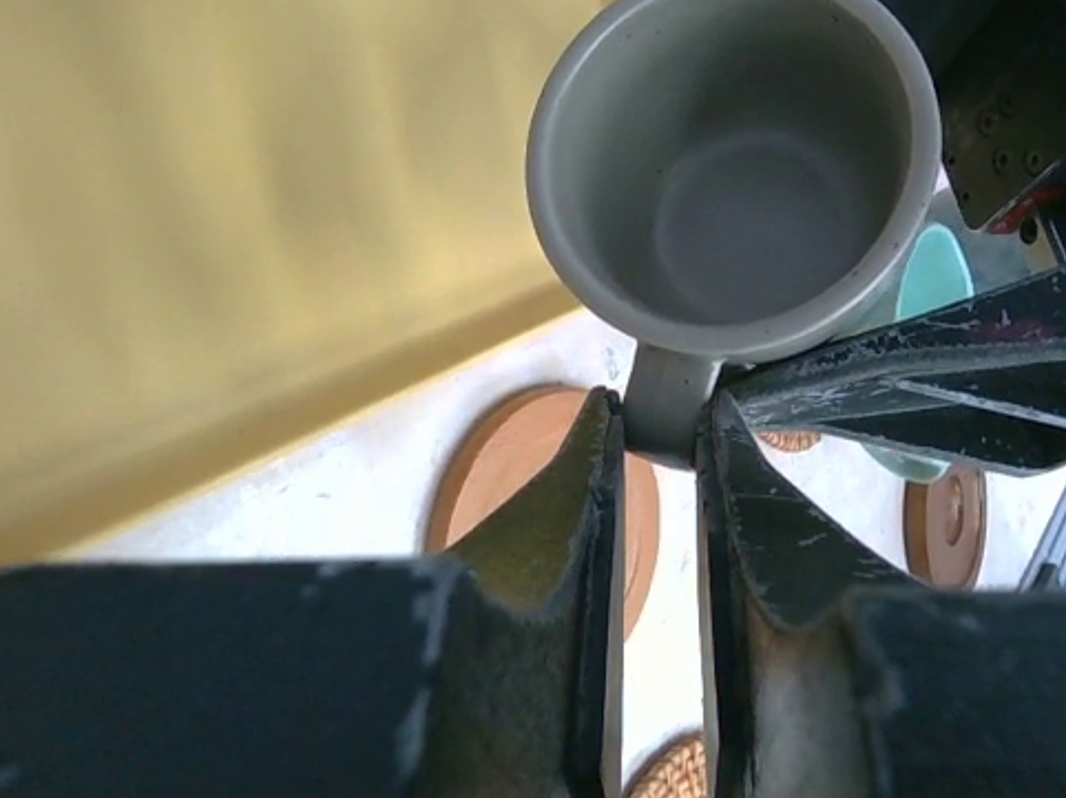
Q: Suppose I mirror this picture across its vertical axis. Would the grey cup @ (735, 135) then appear on the left or right?
A: left B: right
A: A
Q: Scanning the photo from its left edge to its right, does the centre come before or after the grey cup @ (735, 135)?
A: after B: before
A: B
